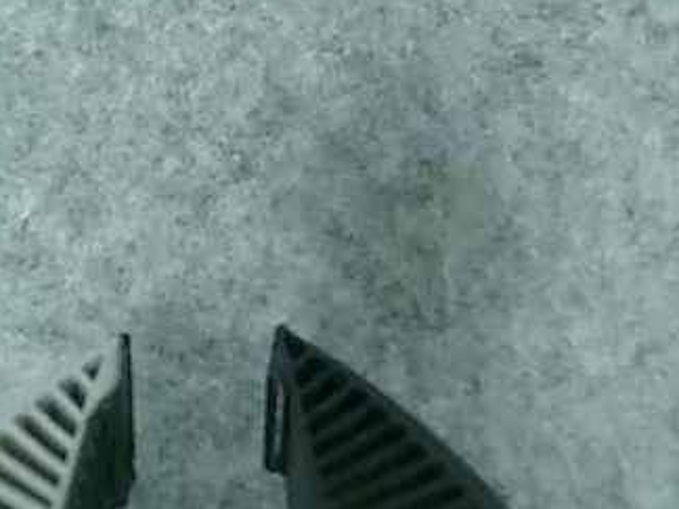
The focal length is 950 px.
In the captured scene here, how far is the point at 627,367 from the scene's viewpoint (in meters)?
0.17

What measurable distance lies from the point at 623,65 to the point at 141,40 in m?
0.08

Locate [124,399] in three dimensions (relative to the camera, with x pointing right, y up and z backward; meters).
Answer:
(-0.026, -0.018, -0.117)

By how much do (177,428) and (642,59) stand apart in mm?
99

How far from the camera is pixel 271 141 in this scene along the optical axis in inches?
5.85

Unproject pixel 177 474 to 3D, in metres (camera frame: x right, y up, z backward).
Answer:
(-0.024, -0.033, -0.143)

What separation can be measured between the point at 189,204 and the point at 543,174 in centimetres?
6.0

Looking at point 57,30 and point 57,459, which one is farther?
point 57,30

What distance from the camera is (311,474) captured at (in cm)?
10.2

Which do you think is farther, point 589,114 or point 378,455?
point 589,114

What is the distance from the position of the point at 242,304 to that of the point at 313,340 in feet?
0.04

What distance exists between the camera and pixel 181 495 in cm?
14.3

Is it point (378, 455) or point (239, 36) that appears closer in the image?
point (378, 455)

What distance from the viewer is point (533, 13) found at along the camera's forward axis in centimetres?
16.2

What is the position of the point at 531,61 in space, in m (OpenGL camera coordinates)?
(0.032, 0.032, -0.162)

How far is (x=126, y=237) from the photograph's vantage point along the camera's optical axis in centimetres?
14.1

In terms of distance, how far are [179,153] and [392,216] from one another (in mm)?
36

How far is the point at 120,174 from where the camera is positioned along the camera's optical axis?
0.462 feet

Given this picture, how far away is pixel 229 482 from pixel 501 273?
55 millimetres

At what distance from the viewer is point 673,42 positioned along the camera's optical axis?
6.67 inches

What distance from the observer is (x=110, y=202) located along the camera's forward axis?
14.0 cm
